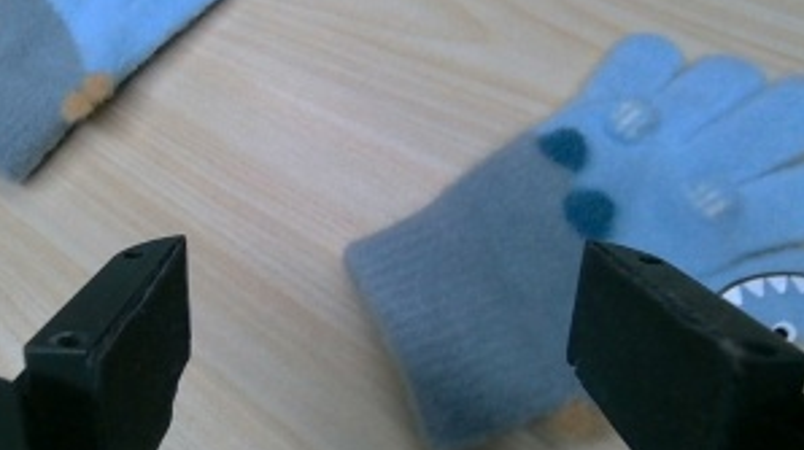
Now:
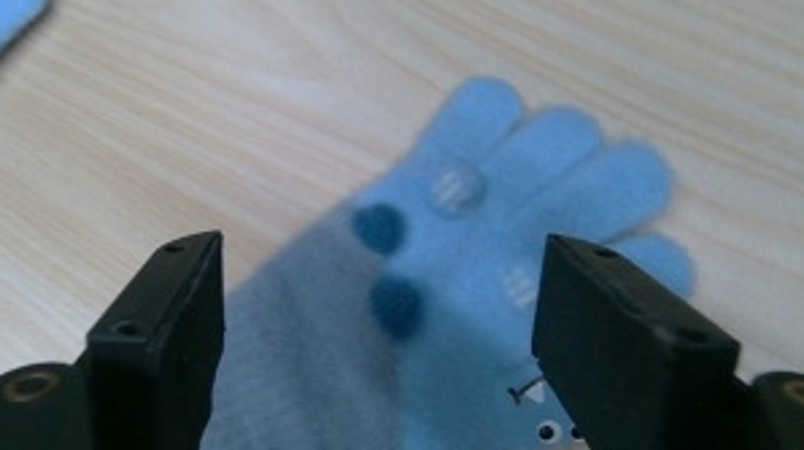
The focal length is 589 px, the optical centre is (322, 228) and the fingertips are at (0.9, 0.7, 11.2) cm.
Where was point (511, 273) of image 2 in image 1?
[695, 188]
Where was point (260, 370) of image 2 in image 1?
[460, 271]
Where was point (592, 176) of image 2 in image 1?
[764, 105]
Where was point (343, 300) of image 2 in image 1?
[535, 212]
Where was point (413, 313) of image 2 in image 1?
[608, 218]
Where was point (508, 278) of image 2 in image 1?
[693, 193]
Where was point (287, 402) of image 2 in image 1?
[489, 300]
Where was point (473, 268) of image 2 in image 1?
[656, 184]
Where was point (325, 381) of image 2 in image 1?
[519, 285]
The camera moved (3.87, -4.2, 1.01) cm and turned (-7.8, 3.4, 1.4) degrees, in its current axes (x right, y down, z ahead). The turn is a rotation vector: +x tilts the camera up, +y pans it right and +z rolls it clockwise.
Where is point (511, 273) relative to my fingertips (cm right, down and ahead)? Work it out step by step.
Same point in image 1: (695, 188)
Lens distortion: small
Without the rotation = (695, 188) rotated by (7.8, -3.4, -1.4) degrees = (652, 100)
Shift in y = 100 - 273 = -173 px
Pixels from centre = 100 - 228 = -128 px
Depth = (focal length * move down - pixels from centre * move ahead) / shift = (589 * (-4.2) - (-128) * 1.01) / (-173) = (-2473.8 - (-129.28)) / (-173) = -2344.52 / (-173) = 13.6 cm
Right of the camera = (x - centre x) * depth / focal length = (511 - 322) * 13.6 / 589 = 4.4 cm
Down from the camera = (y - centre y) * depth / focal length = (273 - 228) * 13.6 / 589 = 1.0 cm
From the fingertips = (right, down, depth) - fingertips = (4.4, 1.0, 13.6) - (0.9, 0.7, 11.2) = (3.5, 0.3, 2.4) cm
If I closed now, would that point be between the fingertips? no
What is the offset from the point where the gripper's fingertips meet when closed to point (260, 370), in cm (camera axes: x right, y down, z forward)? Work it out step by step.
Same point in image 1: (460, 271)
Lens distortion: small
Without the rotation = (460, 271) rotated by (7.8, -3.4, -1.4) degrees = (424, 188)
Shift in y = 188 - 370 = -182 px
Pixels from centre = 188 - 228 = -40 px
Depth = (focal length * move down - pixels from centre * move ahead) / shift = (589 * (-4.2) - (-40) * 1.01) / (-182) = (-2473.8 - (-40.4)) / (-182) = -2433.4 / (-182) = 13.4 cm
Right of the camera = (x - centre x) * depth / focal length = (260 - 322) * 13.4 / 589 = -1.4 cm
Down from the camera = (y - centre y) * depth / focal length = (370 - 228) * 13.4 / 589 = 3.2 cm
From the fingertips = (right, down, depth) - fingertips = (-1.4, 3.2, 13.4) - (0.9, 0.7, 11.2) = (-2.3, 2.5, 2.2) cm
If I closed now, would that point be between the fingertips? no
